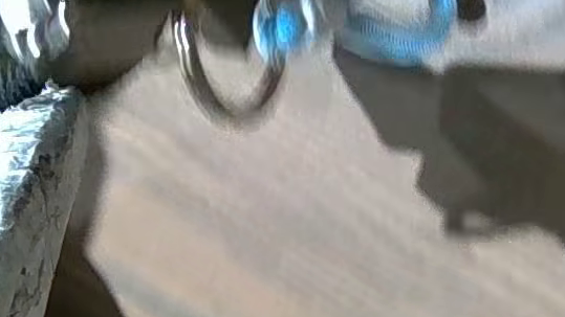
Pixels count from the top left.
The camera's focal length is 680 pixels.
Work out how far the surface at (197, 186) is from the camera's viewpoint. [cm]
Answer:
30 cm
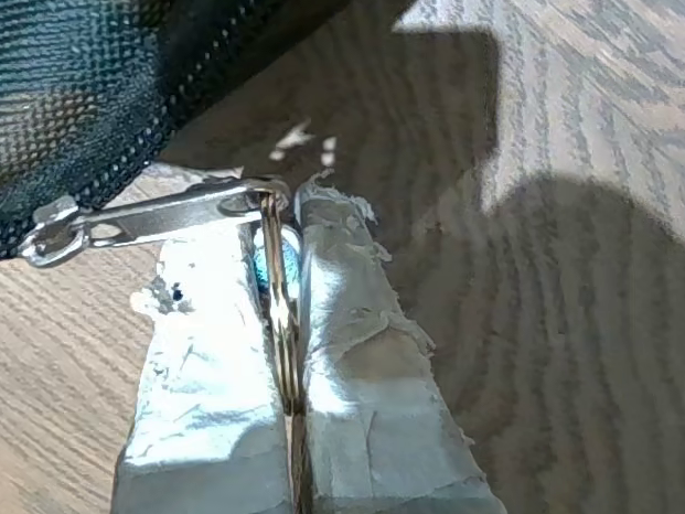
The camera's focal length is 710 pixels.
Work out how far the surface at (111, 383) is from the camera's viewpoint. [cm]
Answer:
29 cm
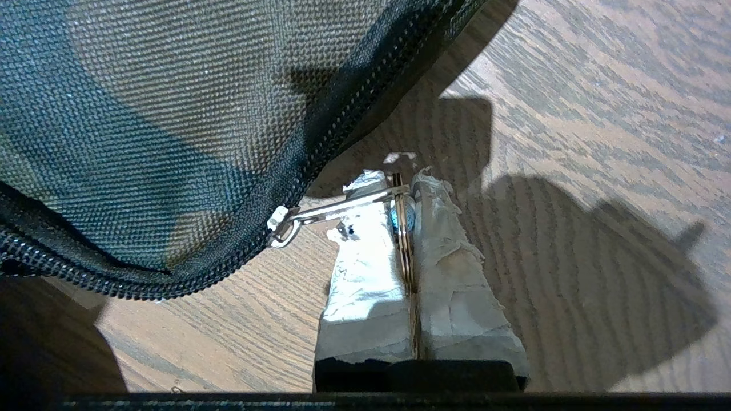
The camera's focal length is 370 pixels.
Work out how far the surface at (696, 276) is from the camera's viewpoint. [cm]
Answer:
27 cm
